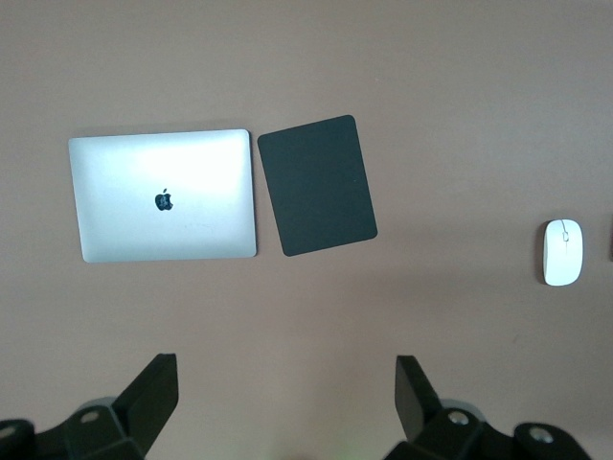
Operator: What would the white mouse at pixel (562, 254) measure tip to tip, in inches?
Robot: Approx. 4.4 inches
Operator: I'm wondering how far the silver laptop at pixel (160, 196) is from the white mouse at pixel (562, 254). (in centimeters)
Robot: Approx. 67.4 centimeters
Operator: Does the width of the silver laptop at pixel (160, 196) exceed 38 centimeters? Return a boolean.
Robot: False
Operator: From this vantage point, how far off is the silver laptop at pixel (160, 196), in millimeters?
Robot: Approx. 619 millimeters
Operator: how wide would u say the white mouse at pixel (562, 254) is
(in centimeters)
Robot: Approx. 6.1 centimeters
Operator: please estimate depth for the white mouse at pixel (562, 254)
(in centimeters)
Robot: Approx. 60.8 centimeters
